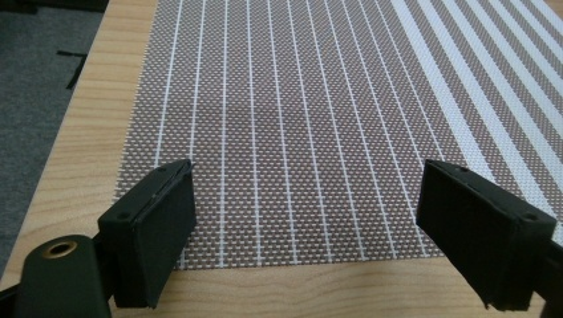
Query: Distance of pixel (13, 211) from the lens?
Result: 66.3 cm
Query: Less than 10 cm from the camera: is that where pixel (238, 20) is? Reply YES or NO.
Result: NO
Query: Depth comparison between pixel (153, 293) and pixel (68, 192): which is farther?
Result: pixel (68, 192)
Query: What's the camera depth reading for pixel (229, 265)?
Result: 9.9 cm
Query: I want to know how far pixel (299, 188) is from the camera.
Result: 11.8 cm
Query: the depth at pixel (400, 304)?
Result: 10.2 cm
